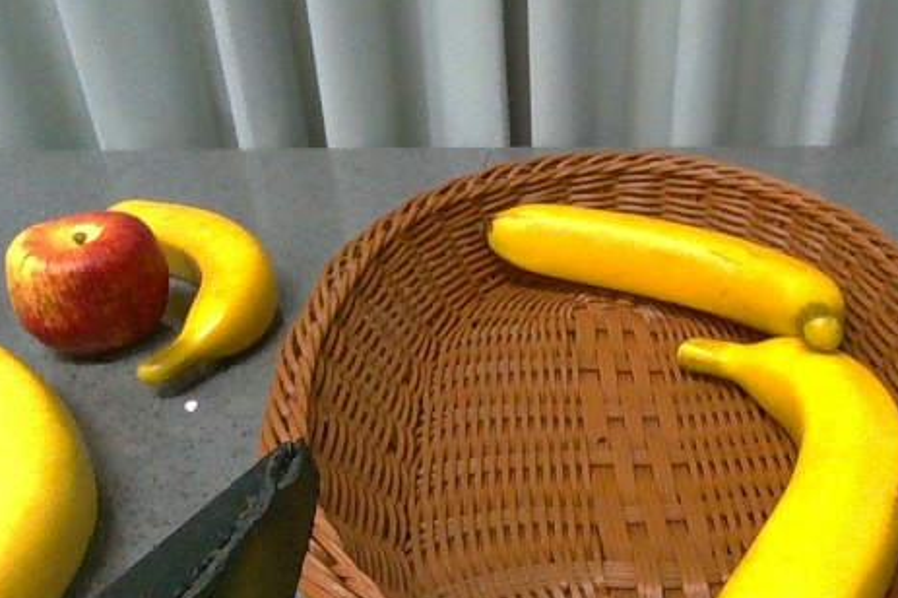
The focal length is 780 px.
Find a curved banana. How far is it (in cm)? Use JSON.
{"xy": [813, 527], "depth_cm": 22.8}
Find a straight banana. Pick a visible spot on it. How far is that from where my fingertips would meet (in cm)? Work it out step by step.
Where the fingertips would meet: pixel (602, 454), depth ~ 10.0 cm
Straight banana: pixel (668, 266), depth ~ 38.0 cm
Ahead = object depth - fingertip depth = 38.0 - 10.0 = 28.0 cm
Right of the fingertips ~ 5.4 cm
Down from the fingertips ~ -2.9 cm
Total distance = sqrt(ahead**2 + right**2 + down**2) = sqrt(28.0**2 + 5.4**2 + (-2.9)**2) = 28.7 cm
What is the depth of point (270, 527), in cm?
8.6
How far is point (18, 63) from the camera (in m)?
0.640
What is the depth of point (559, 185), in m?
0.429
